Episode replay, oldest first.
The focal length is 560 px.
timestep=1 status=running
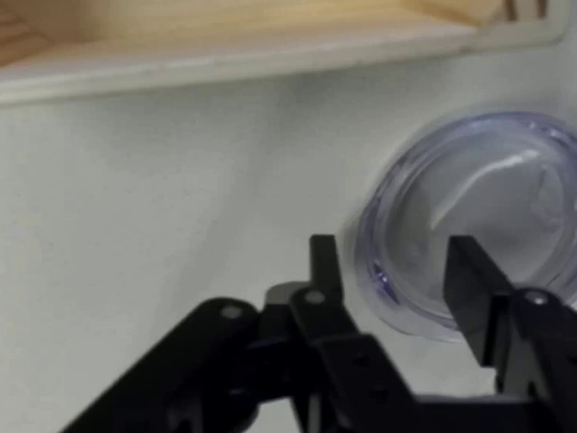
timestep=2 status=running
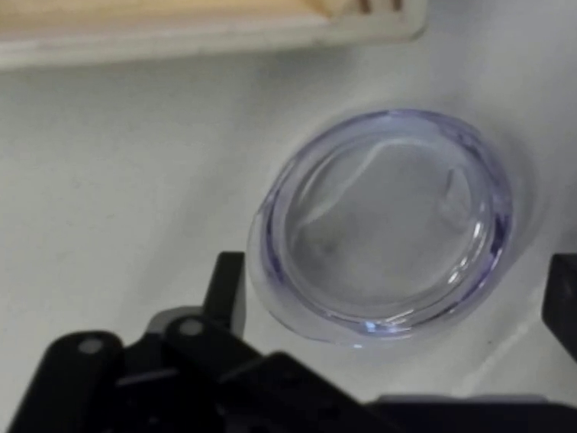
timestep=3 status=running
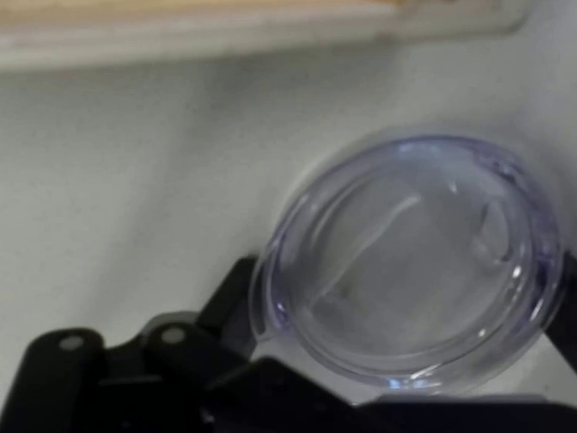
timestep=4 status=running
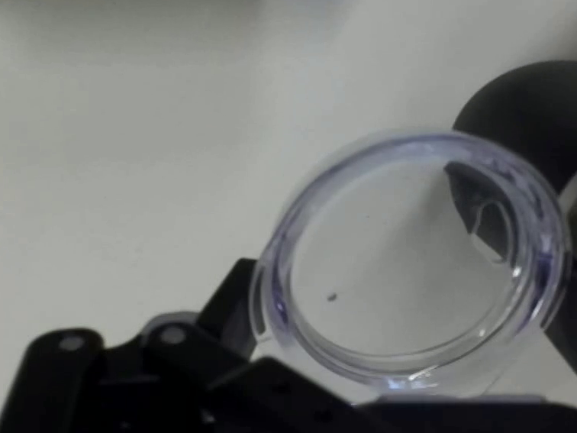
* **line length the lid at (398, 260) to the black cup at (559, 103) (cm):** 12.6
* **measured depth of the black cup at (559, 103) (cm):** 21.0
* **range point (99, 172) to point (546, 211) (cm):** 20.0
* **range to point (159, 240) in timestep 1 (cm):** 18.3
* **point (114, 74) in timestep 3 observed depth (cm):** 13.1
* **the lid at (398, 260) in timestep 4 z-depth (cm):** 30.9
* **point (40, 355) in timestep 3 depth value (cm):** 10.5
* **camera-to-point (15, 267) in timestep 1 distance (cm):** 18.4
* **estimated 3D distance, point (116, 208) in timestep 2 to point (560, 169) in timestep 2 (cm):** 14.0
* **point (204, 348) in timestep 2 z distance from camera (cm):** 10.9
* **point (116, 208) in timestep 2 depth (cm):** 17.1
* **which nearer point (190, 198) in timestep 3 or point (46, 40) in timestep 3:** point (46, 40) in timestep 3
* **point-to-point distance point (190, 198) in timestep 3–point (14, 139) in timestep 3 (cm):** 4.5
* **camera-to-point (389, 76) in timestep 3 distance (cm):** 13.6
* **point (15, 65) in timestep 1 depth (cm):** 12.3
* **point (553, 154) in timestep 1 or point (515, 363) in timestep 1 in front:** point (515, 363) in timestep 1
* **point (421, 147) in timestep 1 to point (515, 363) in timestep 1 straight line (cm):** 7.8
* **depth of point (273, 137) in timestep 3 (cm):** 14.0
